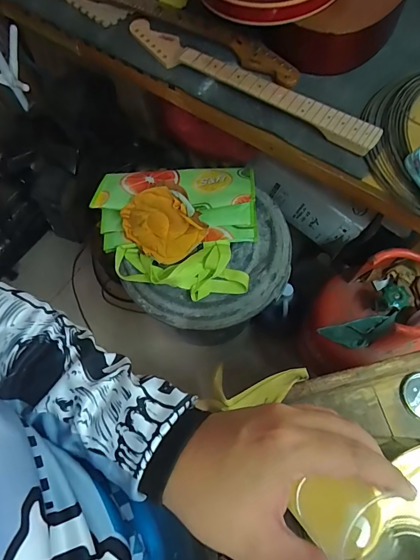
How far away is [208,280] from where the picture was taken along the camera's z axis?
0.83 metres

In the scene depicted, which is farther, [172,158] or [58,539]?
[172,158]

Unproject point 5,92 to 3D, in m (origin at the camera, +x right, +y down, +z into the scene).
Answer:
(-0.685, -0.629, 1.212)

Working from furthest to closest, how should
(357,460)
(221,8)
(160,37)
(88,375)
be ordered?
(160,37) → (221,8) → (88,375) → (357,460)

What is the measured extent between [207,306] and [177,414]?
0.61 meters

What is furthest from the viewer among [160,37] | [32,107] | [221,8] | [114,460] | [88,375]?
[32,107]

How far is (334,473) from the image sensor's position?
193mm

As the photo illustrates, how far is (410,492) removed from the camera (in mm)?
203

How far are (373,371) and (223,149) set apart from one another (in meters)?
0.75

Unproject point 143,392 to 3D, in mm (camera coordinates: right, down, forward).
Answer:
(-45, 75, 241)

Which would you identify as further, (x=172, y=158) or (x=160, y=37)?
(x=172, y=158)

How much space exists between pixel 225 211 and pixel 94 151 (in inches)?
23.61

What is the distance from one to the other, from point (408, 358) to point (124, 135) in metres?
1.04

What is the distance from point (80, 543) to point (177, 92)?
860 millimetres

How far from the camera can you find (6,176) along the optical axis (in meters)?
1.17

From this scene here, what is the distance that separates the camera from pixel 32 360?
0.822 ft

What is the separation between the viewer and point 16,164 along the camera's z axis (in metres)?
1.16

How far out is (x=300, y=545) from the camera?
19.8 cm

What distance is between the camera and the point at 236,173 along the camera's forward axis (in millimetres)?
896

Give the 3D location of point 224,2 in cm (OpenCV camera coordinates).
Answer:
(2.8, -54.9, 71.4)

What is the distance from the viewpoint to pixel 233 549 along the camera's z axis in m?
0.20

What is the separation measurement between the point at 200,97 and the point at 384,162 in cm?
41.6
